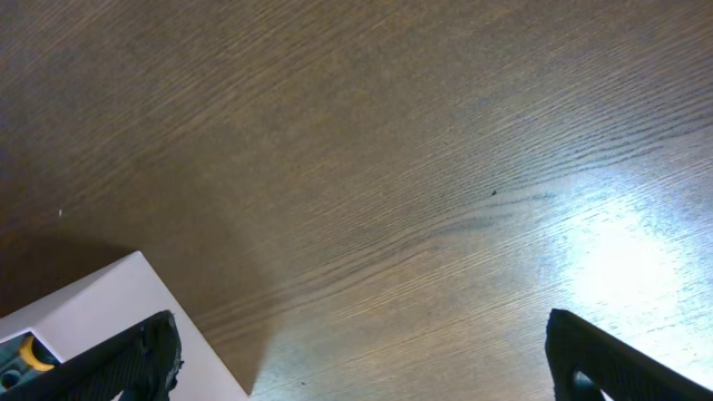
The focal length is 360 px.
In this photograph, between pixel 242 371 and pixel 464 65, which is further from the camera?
pixel 242 371

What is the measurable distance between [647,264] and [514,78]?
185mm

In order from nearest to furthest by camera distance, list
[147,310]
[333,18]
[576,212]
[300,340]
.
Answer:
[333,18]
[576,212]
[147,310]
[300,340]

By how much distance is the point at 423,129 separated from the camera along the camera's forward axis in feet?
0.860

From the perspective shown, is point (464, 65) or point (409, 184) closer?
point (464, 65)

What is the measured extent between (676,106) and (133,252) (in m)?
0.436

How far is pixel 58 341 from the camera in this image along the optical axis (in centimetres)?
23.1

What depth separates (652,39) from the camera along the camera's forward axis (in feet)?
0.757

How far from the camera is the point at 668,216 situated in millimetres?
268

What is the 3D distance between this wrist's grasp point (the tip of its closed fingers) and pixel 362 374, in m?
0.281

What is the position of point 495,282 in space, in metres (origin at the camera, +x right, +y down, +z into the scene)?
(0.117, 0.069, 0.298)

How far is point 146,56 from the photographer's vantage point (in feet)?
0.858

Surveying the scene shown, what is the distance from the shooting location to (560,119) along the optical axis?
0.826 ft

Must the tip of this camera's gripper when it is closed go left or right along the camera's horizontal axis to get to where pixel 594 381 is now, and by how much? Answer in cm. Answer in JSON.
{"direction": "right", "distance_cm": 5.2}

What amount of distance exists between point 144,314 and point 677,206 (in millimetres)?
423

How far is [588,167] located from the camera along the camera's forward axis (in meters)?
0.261

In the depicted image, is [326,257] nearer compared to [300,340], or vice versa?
[326,257]

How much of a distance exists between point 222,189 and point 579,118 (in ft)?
0.891

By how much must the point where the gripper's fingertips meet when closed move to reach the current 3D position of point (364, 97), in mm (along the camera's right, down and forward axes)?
(8, -107, 163)

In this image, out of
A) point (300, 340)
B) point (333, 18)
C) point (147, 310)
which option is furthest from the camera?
point (300, 340)

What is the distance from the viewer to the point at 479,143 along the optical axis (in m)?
0.262

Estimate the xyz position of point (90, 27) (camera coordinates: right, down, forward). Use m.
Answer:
(-0.190, -0.124, 0.258)

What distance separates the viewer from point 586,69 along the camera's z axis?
24.0 centimetres

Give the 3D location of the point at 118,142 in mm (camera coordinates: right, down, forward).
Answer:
(-187, -46, 285)

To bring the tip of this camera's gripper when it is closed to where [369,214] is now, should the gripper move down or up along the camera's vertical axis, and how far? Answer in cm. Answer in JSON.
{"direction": "up", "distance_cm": 2.3}
